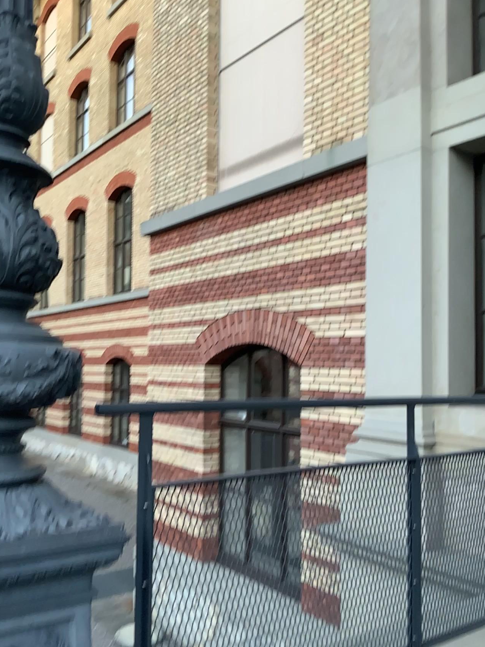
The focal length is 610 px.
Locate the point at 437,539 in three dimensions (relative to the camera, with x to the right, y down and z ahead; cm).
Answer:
(74, 82, 232)

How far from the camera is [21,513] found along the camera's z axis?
4.01ft

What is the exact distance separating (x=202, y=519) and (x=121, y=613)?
0.31m

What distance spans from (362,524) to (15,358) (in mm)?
1336

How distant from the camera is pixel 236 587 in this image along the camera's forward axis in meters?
1.71

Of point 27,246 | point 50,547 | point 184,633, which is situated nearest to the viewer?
point 50,547

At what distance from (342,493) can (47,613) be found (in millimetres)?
1053

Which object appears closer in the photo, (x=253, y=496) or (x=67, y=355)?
(x=67, y=355)

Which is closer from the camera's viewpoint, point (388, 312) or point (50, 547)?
point (50, 547)

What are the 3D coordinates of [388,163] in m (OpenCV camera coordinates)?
(1.16, -1.27, 4.87)

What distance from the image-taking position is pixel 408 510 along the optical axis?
7.11 ft

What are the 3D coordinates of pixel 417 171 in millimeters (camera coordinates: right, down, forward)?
(1351, -1172, 4764)

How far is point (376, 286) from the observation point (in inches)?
192

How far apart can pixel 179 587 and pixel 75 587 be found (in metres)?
0.42

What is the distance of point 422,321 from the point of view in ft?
15.2

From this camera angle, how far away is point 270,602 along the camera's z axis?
5.84 ft

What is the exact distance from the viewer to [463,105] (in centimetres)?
461

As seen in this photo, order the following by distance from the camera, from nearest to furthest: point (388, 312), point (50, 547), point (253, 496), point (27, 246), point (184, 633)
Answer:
point (50, 547) → point (27, 246) → point (184, 633) → point (253, 496) → point (388, 312)

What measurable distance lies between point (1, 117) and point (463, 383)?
4.20 m

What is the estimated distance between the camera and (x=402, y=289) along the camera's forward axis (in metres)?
4.73

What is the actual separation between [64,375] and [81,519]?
31cm

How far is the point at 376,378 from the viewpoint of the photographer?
4.83m

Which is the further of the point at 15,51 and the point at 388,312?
the point at 388,312
